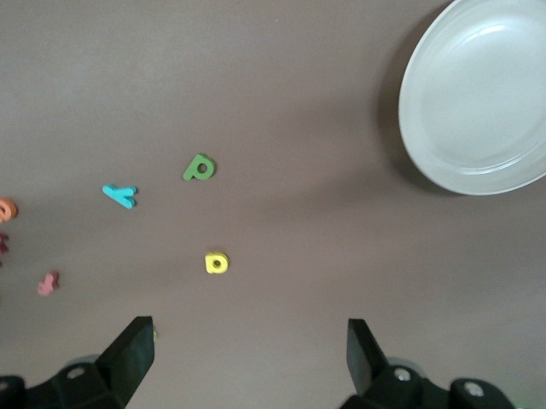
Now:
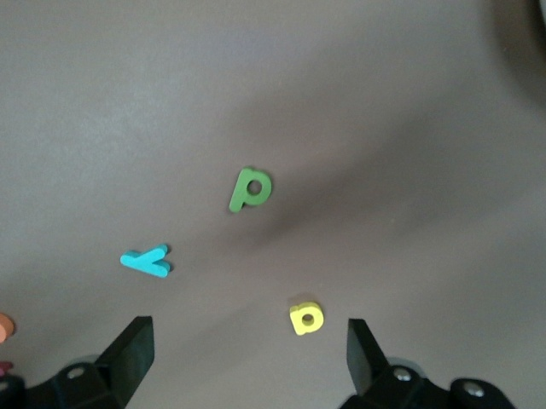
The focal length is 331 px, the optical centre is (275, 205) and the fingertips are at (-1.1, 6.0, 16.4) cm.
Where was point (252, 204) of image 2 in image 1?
[199, 178]
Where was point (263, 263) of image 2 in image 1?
[196, 218]
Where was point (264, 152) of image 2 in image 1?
[215, 147]
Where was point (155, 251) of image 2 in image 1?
[127, 190]
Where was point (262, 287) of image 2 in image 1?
[191, 234]
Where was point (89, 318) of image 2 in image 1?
[70, 221]
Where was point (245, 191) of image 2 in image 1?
[195, 168]
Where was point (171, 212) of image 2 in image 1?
[145, 167]
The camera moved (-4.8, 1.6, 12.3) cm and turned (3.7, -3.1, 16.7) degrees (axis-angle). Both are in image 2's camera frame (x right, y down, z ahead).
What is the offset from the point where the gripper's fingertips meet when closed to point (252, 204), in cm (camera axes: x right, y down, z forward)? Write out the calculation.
Match in image 1: (199, 178)
Lens distortion: small
With the camera's turn undone = (199, 178) rotated by (-3.7, 3.1, -16.7) degrees = (216, 219)
Disparity in x = 216 - 252 = -36 px
Pixels from centre = 216 - 275 = -59 px
Depth = (focal length × move right - pixels from centre × move ahead) / disparity = (331 × (-4.8) - (-59) × 12.3) / (-36) = (-1588.8 - (-725.7)) / (-36) = -863.1 / (-36) = 24.0 cm
Right of the camera = (x - centre x) × depth / focal length = (252 - 275) × 24.0 / 331 = -1.7 cm
Down from the camera = (y - centre y) × depth / focal length = (204 - 205) × 24.0 / 331 = -0.1 cm
From the fingertips = (right, down, depth) - fingertips = (-1.7, -0.1, 24.0) - (-1.1, 6.0, 16.4) = (-0.6, -6.1, 7.6) cm
Between the fingers? no
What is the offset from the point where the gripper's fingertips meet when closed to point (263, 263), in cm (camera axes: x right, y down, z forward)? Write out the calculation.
Match in image 1: (196, 218)
Lens distortion: small
With the camera's turn undone = (196, 218) rotated by (-3.7, 3.1, -16.7) degrees = (224, 258)
Disparity in x = 224 - 263 = -39 px
Pixels from centre = 224 - 275 = -51 px
Depth = (focal length × move right - pixels from centre × move ahead) / disparity = (331 × (-4.8) - (-51) × 12.3) / (-39) = (-1588.8 - (-627.3)) / (-39) = -961.5 / (-39) = 24.7 cm
Right of the camera = (x - centre x) × depth / focal length = (263 - 275) × 24.7 / 331 = -0.9 cm
Down from the camera = (y - centre y) × depth / focal length = (263 - 205) × 24.7 / 331 = 4.3 cm
From the fingertips = (right, down, depth) - fingertips = (-0.9, 4.3, 24.7) - (-1.1, 6.0, 16.4) = (0.2, -1.7, 8.3) cm
Between the fingers? no
